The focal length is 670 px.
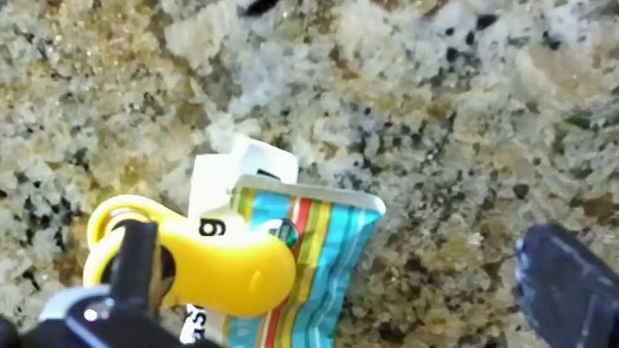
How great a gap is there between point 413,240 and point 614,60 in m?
0.091

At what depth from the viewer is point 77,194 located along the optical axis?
0.233 meters

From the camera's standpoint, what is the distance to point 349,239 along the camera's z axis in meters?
0.235

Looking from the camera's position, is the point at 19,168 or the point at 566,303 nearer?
the point at 566,303

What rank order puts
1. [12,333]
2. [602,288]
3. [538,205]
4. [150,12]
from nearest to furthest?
[12,333], [602,288], [150,12], [538,205]

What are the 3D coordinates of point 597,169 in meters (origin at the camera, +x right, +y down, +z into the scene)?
(0.102, -0.001, 0.256)

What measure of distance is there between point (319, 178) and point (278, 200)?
0.072 ft

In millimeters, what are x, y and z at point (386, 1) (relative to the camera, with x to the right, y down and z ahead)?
(24, -56, 226)

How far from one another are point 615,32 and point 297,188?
118 millimetres

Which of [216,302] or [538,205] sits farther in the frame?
[538,205]

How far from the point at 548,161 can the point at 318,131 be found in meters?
0.083

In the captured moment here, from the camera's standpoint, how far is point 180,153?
0.233 m

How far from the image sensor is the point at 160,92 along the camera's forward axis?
0.225 metres

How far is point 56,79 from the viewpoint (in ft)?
0.718

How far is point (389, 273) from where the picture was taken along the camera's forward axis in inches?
10.25

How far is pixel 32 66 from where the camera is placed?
8.51 inches

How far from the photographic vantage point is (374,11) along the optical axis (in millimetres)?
226

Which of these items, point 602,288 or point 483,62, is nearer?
point 602,288

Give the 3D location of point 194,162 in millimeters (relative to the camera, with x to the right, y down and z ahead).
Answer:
(-41, -4, 236)

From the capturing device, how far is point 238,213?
22.8cm

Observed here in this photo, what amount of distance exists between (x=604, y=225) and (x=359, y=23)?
12.1cm

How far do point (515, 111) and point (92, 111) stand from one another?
0.481 feet

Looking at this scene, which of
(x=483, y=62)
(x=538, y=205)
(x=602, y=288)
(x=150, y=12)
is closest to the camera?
(x=602, y=288)
